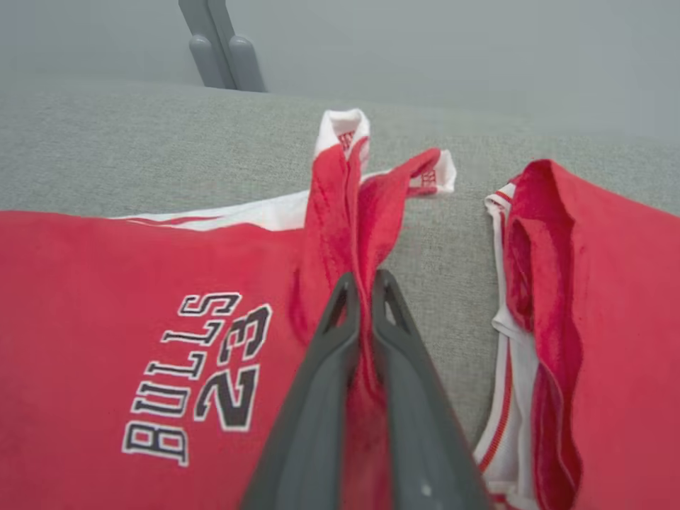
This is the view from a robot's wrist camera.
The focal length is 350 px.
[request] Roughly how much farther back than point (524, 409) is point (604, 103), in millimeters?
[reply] ~368 mm
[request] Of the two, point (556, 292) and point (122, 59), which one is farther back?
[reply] Point (122, 59)
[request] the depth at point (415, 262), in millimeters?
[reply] ~193 mm
